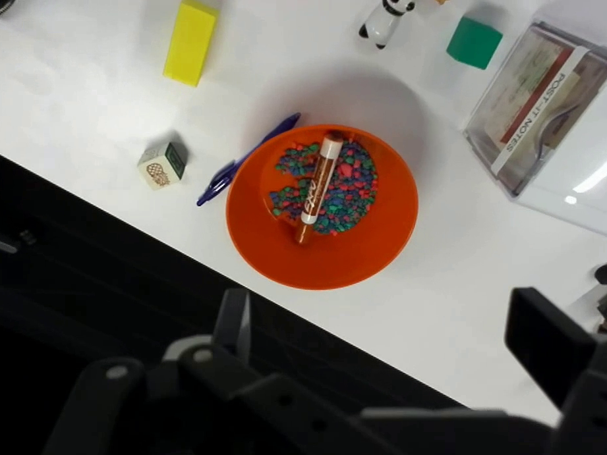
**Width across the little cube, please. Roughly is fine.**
Maybe 5 centimeters.

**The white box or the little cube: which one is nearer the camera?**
The white box, I think.

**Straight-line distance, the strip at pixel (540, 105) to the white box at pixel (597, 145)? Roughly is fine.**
They're about 5 centimeters apart.

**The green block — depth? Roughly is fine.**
Roughly 39 centimeters.

